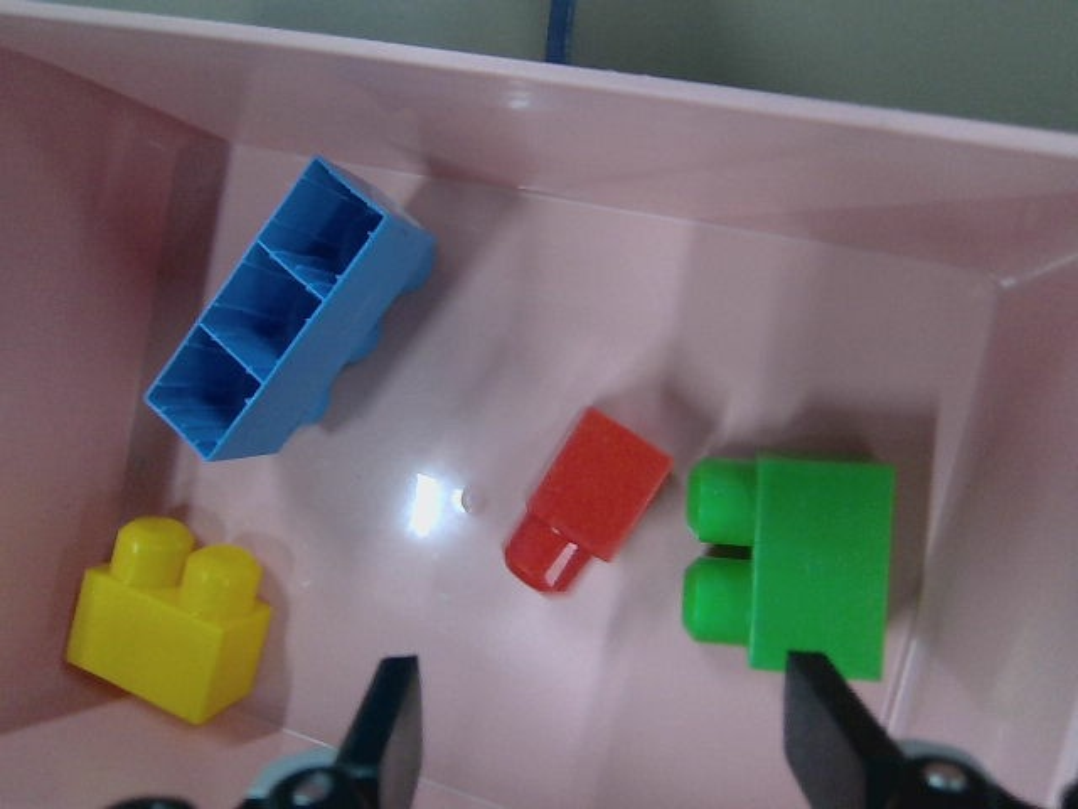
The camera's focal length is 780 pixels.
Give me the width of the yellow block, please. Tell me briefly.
Best guess: 6.9cm.
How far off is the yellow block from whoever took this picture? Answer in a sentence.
It's roughly 28.1cm from the lens.
